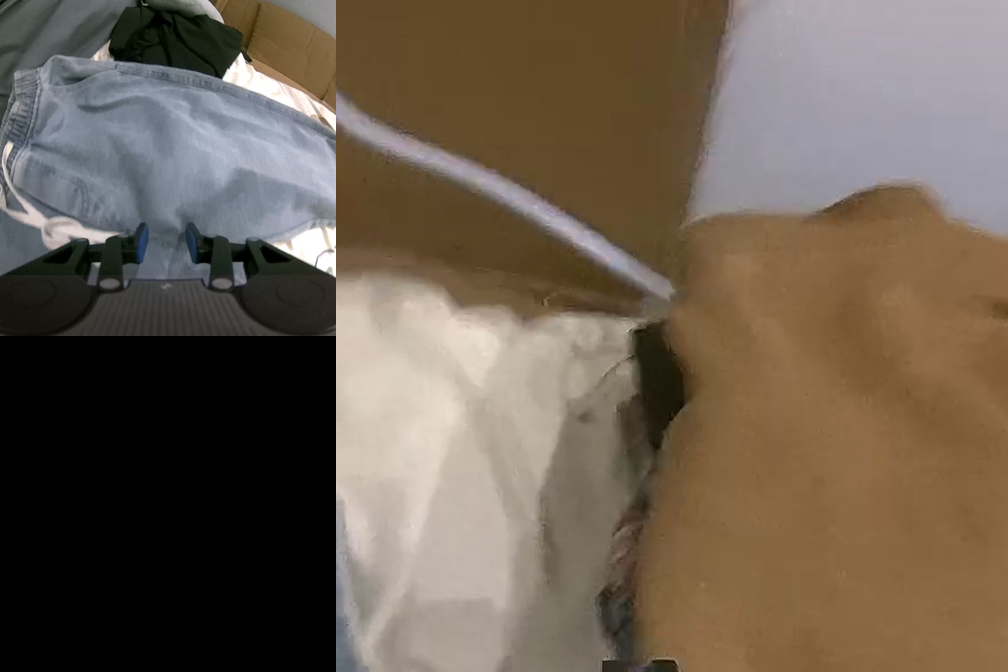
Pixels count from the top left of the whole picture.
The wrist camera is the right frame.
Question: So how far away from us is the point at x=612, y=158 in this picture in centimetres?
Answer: As far as I can tell, the point at x=612, y=158 is 34.5 cm from the camera.

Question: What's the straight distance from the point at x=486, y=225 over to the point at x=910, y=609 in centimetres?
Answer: Taking depth into account, the point at x=486, y=225 and the point at x=910, y=609 are 25.7 cm apart.

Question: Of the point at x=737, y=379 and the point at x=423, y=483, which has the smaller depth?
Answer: From the camera's viewpoint, the closer of the point at x=737, y=379 and the point at x=423, y=483 is the point at x=737, y=379.

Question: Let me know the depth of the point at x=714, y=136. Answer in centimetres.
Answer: The point at x=714, y=136 has a depth from the camera of 34.9 cm.

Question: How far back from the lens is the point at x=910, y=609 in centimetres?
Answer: The depth of the point at x=910, y=609 is 18.8 cm.

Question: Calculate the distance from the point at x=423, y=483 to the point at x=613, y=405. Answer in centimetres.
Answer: A string stretched from the point at x=423, y=483 to the point at x=613, y=405 would measure 7.8 cm.

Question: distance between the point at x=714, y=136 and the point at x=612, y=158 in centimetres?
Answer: The real-world distance between the point at x=714, y=136 and the point at x=612, y=158 is approximately 4.2 cm.

